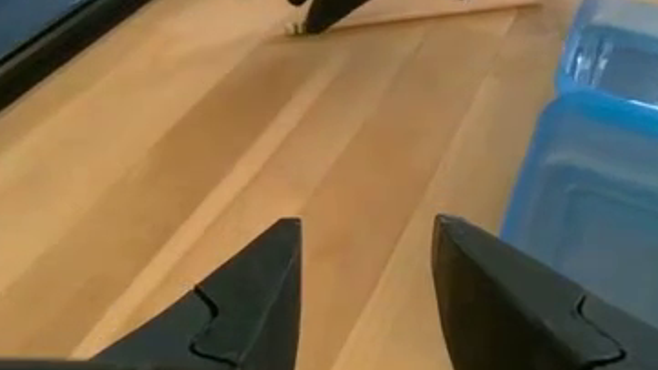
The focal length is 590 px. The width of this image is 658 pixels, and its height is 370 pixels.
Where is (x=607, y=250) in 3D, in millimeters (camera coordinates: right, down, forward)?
(125, 29, 274)

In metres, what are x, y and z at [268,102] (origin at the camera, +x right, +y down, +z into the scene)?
(-0.035, -0.048, 0.340)

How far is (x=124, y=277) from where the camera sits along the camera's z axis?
0.26m

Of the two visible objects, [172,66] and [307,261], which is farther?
[172,66]

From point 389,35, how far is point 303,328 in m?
0.22

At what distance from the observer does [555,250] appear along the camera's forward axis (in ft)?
0.90

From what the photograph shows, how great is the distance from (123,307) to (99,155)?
0.10 metres

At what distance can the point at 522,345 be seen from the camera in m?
0.07

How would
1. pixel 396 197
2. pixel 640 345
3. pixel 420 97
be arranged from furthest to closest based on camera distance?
pixel 420 97 > pixel 396 197 > pixel 640 345

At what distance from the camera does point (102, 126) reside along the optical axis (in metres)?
0.32

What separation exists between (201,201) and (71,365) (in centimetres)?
25.7

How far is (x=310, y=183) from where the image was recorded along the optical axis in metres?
0.30

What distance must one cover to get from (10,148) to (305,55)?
181 mm

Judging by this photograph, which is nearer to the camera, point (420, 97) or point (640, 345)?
point (640, 345)

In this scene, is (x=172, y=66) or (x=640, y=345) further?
(x=172, y=66)

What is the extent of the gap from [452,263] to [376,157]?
21.9cm

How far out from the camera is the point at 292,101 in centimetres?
34.2

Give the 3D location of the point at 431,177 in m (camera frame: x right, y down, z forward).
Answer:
(0.051, -0.004, 0.303)

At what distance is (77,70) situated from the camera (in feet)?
1.17

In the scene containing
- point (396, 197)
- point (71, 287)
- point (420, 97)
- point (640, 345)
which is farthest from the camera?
point (420, 97)

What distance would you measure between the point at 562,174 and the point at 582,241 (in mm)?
42

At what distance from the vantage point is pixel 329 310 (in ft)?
0.82

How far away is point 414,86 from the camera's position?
35.4 cm
